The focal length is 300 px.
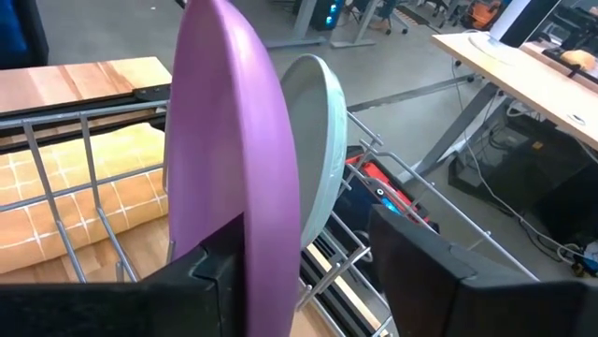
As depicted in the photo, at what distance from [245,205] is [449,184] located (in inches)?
84.20

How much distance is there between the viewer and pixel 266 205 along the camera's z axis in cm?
7.3

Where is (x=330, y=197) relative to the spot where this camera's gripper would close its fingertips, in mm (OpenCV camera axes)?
(13, 4, 107)

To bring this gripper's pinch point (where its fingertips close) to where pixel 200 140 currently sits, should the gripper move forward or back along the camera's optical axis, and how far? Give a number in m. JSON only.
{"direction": "forward", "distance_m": 0.073}

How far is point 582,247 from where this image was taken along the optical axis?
70.67 inches

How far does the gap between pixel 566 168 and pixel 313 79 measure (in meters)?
1.985

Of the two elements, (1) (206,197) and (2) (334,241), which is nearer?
(1) (206,197)

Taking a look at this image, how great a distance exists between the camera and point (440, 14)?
4.861 meters

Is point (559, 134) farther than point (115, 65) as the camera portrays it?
Yes

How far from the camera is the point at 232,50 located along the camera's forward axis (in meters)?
0.083

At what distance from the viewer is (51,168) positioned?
303 mm

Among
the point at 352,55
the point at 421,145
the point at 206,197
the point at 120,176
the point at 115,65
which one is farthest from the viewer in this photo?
the point at 352,55

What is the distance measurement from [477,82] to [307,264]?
3.842 m

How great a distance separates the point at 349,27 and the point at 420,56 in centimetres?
88.7

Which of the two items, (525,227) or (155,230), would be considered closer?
(155,230)

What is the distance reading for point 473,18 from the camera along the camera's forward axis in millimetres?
4655

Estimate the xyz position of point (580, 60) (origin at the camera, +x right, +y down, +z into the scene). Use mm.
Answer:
(1579, -579, 1681)

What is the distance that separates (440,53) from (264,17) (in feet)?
7.317

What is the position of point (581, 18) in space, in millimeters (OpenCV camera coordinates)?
(1749, -897, 1859)

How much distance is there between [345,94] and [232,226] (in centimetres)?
241.9

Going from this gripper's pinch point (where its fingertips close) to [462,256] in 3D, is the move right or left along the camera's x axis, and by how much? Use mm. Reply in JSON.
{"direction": "right", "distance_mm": 27}

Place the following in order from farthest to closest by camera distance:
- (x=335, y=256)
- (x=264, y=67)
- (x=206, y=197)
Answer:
1. (x=335, y=256)
2. (x=206, y=197)
3. (x=264, y=67)

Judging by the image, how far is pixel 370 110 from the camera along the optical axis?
2.322 m

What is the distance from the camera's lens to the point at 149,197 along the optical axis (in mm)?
327

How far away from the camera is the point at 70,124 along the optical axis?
0.383 metres

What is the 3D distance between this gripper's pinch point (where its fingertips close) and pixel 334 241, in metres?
0.267

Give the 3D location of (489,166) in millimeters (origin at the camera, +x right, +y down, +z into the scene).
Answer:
(1170, 8, 1844)
